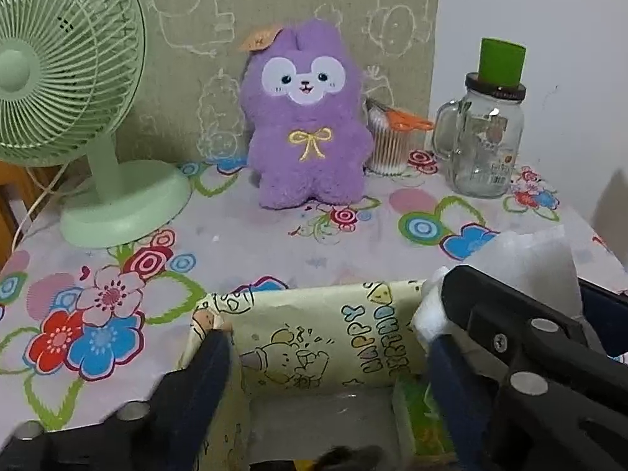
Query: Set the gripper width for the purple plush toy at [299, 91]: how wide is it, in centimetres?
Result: 12.1
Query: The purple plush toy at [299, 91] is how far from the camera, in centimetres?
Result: 37.7
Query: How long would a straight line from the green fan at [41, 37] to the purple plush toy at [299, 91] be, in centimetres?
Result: 25.9
